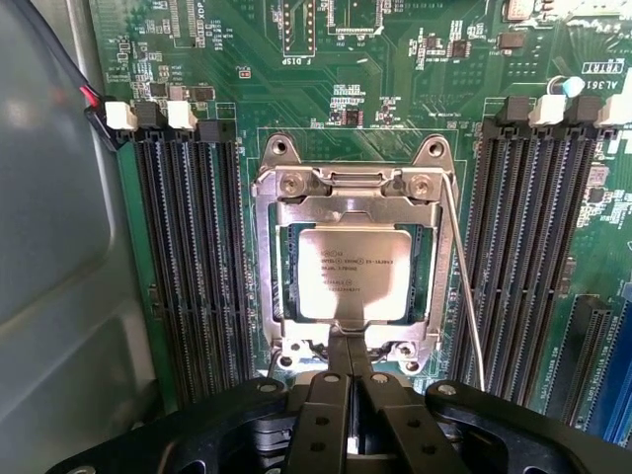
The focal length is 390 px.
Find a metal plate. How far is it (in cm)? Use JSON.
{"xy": [354, 269], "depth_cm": 15.0}
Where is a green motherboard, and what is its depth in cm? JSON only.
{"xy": [358, 78], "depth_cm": 13.2}
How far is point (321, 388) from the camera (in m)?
0.102
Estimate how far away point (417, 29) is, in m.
0.126
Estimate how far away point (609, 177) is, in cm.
13.9
